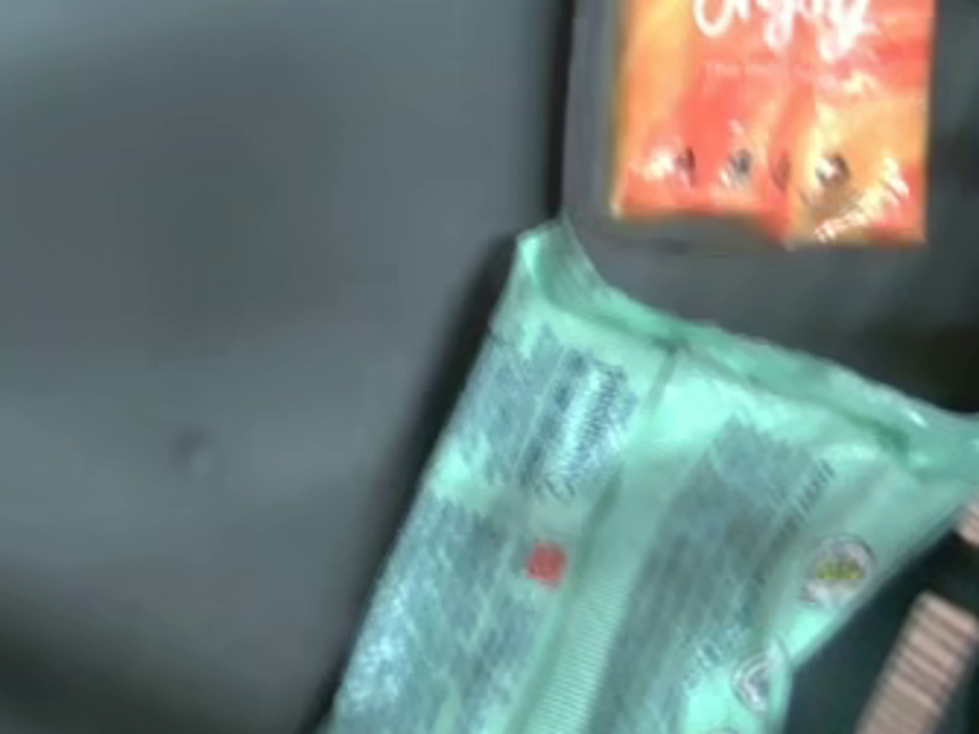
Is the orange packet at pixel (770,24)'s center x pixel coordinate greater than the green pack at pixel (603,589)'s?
Yes

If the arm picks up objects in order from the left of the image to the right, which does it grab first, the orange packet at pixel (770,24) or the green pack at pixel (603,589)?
The green pack

